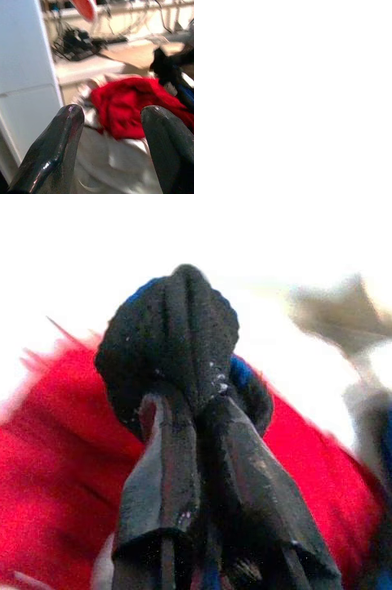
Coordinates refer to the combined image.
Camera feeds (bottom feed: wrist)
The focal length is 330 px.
Check whether the distance from the camera to the black-and-blue garment at (171, 337) exceeds 40 mm. True or false?
true

checking depth order, the point at (190, 477) or the point at (193, 419) nearer the camera?
the point at (190, 477)

Give the range difference of the point at (136, 298) relative to the point at (283, 520).
roughly 59 mm

If I'm looking through this camera, how far away is the point at (136, 341)?
roughly 106 mm

How far away does the point at (155, 382) sit from the point where this was shot?
roughly 102 mm

